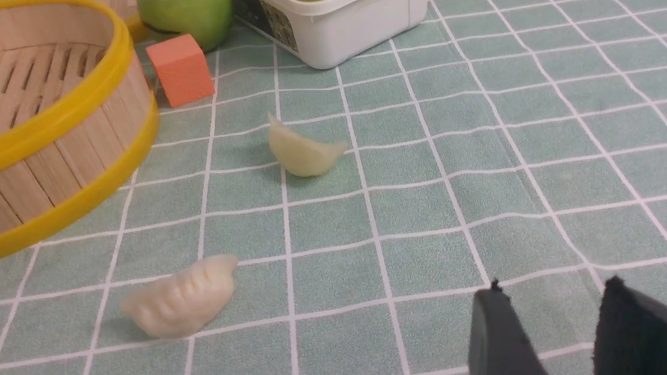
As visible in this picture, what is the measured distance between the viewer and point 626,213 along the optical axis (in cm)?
27.7

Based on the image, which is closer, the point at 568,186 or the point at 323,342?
the point at 323,342

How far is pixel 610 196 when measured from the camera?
0.287m

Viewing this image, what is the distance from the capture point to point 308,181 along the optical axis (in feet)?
1.081

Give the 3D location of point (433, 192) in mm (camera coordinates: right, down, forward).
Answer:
(57, 3, 308)

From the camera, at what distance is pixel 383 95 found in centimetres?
38.5

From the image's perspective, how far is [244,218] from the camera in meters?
0.314

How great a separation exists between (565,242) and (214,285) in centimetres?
17.4

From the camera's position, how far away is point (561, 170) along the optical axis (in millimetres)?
307

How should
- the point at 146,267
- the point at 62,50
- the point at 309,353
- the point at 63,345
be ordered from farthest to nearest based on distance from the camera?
the point at 62,50 → the point at 146,267 → the point at 63,345 → the point at 309,353

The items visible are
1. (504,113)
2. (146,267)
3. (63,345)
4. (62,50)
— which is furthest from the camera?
(62,50)

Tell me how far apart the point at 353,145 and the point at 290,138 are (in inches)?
1.81

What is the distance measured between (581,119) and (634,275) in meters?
0.122

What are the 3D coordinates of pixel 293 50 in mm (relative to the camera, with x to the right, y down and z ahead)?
(-31, -107, 427)

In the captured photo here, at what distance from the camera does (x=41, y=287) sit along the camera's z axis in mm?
295

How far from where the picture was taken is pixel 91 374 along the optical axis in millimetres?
251

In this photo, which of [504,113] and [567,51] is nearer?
[504,113]

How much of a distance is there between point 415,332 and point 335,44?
0.237 metres

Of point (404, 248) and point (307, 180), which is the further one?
point (307, 180)

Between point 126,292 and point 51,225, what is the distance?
2.93 inches

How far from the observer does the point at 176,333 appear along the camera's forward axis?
0.843 ft

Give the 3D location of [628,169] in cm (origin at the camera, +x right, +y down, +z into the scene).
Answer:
(16.3, -1.0, 30.0)

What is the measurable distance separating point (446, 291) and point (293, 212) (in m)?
0.100
